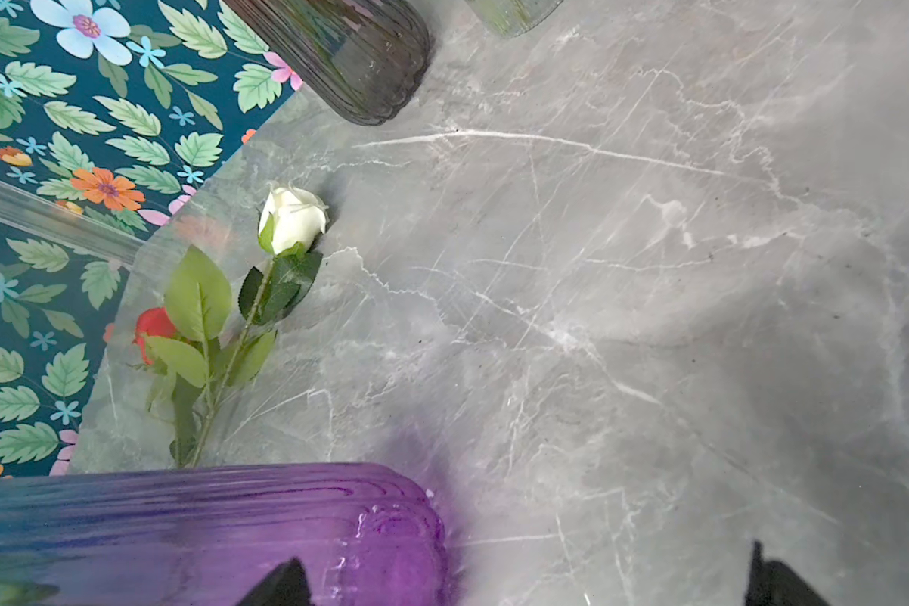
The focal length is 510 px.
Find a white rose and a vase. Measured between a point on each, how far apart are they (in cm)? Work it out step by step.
White rose: pixel (298, 209), depth ≈ 40.0 cm
Vase: pixel (353, 39), depth ≈ 37.3 cm
Offset in the image plane ≈ 12.4 cm
Depth offset = 40.0 − 37.3 = 2.7 cm
Total distance = √(offset in the image plane² + depth offset²) = √(12.4² + 2.7²) = 12.7 cm
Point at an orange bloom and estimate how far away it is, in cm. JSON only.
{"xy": [101, 184], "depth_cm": 74.2}
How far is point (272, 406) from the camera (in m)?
0.388
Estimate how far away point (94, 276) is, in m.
0.811
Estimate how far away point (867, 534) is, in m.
0.150
